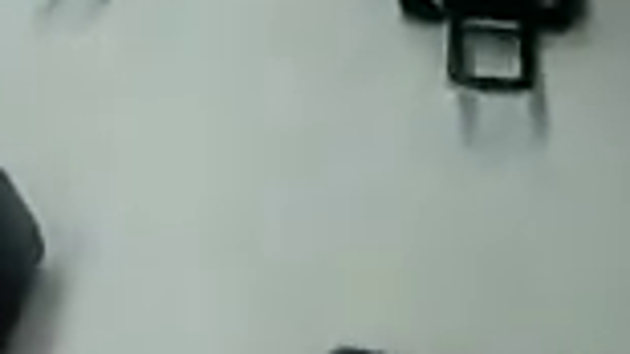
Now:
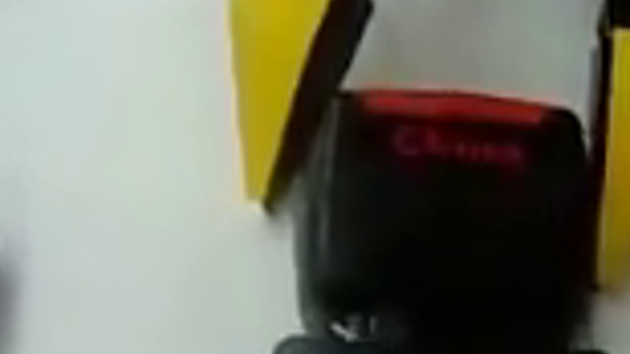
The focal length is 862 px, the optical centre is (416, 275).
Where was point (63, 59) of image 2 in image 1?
[128, 92]
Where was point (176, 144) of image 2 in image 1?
[229, 174]
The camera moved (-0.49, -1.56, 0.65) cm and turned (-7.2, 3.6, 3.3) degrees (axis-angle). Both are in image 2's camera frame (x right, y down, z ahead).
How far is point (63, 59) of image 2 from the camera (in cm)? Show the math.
Match in image 1: (128, 92)
Lens distortion: too large to triangulate
Depth: about 19.1 cm
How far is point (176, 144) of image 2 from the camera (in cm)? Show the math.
Match in image 1: (229, 174)
Lens distortion: too large to triangulate
Depth: about 17.8 cm
